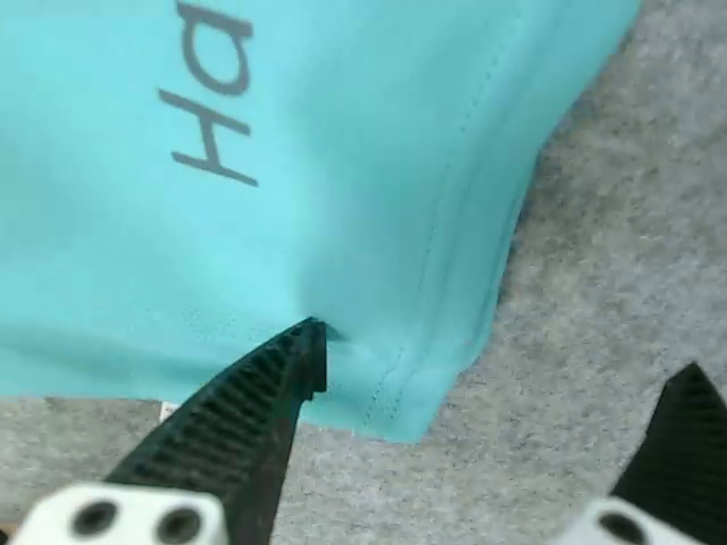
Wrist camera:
How far from the camera would you say the point at (26, 387) is? Round it. Don't use digits. sixteen centimetres
Check which of the point at (674, 286) and the point at (428, 509) is farther from the camera. the point at (428, 509)
Depth ordering question: the point at (604, 124) in front of the point at (416, 326) relative to the camera? Return a boolean. true
Find the distance between the point at (367, 494) and the camera. Round it. Don't use digits. twenty centimetres
Estimate how far from the lens the point at (249, 265) is. Round it. Don't use digits. fifteen centimetres
